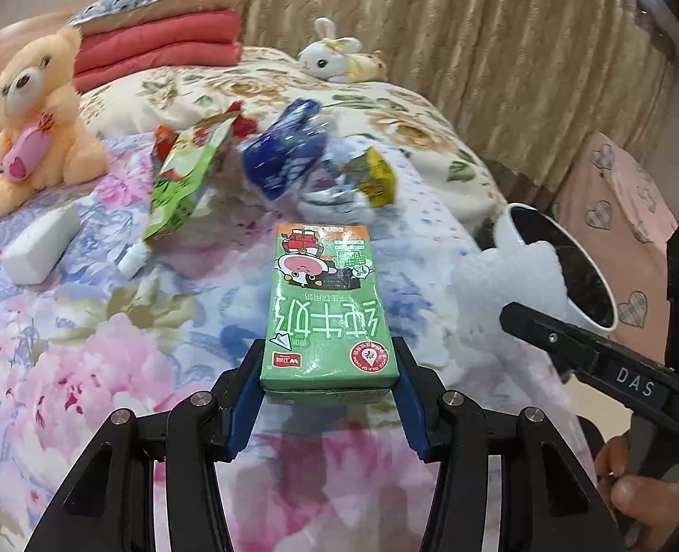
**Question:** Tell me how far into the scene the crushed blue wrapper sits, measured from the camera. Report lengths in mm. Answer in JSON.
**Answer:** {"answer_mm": 180}

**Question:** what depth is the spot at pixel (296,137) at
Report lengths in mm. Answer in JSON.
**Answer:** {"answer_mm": 185}

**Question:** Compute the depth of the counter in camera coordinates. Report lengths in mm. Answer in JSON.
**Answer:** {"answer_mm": null}

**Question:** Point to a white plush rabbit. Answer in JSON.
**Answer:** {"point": [331, 56]}

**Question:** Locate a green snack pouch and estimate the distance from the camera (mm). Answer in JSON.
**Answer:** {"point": [184, 175], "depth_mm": 169}

